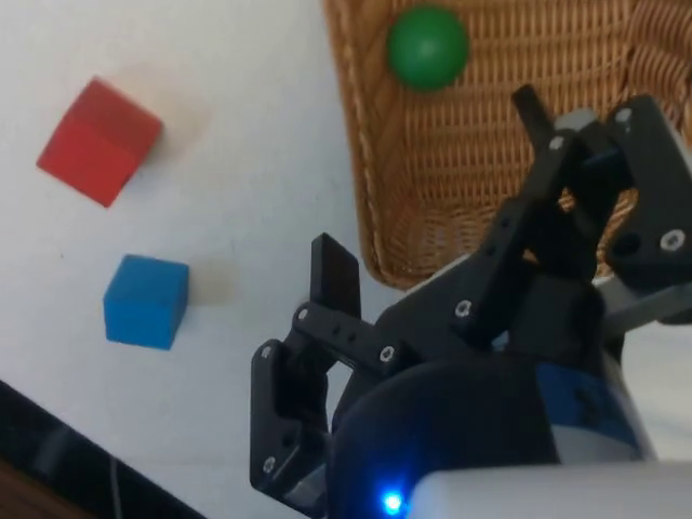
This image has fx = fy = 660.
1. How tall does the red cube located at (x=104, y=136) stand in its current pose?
4.9 cm
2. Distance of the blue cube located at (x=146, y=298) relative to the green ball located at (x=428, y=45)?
27.7 cm
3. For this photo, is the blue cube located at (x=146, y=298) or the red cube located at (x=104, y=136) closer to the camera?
the red cube
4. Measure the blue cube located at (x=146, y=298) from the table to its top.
5.0 cm
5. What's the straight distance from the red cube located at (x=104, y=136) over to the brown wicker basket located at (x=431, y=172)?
20.1 cm
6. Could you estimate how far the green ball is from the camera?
32.8 cm
